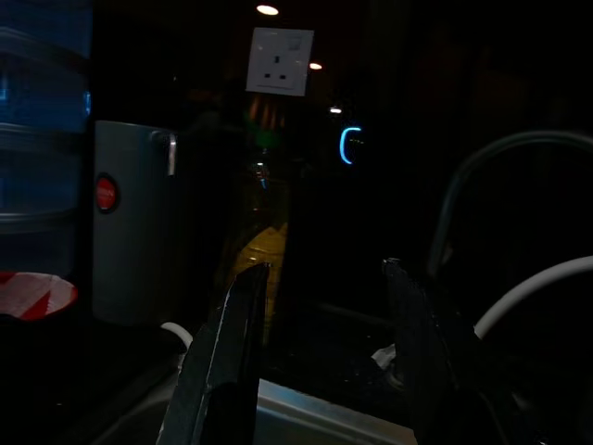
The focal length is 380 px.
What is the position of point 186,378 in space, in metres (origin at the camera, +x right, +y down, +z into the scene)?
(-0.020, 0.029, 0.067)

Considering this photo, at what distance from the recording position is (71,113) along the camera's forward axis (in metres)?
0.544

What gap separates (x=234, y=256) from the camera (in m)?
0.481

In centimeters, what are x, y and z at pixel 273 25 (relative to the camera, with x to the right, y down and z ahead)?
(-3.0, -24.9, 49.0)

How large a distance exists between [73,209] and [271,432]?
1.313 feet

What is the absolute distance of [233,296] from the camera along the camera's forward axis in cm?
8.5

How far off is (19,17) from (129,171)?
0.267 m

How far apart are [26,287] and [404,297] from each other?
1.469 ft

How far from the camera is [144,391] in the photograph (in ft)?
1.285

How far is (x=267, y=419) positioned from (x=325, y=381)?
0.250 feet

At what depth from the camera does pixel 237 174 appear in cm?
45.7

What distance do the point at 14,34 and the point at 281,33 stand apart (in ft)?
0.988

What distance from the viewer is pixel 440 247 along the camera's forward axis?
1.299 feet

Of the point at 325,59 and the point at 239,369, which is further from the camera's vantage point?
the point at 325,59

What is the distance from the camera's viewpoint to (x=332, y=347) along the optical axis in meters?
0.489

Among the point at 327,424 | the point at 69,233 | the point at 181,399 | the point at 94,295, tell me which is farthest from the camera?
the point at 69,233

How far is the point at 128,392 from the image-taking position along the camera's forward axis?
1.224ft

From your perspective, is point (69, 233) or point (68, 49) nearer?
point (68, 49)

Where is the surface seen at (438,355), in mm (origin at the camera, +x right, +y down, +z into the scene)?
(27, 27, 71)

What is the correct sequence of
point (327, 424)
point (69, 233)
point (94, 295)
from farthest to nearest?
point (69, 233) → point (94, 295) → point (327, 424)

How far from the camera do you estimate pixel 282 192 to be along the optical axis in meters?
0.443

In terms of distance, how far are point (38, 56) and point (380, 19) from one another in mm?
407
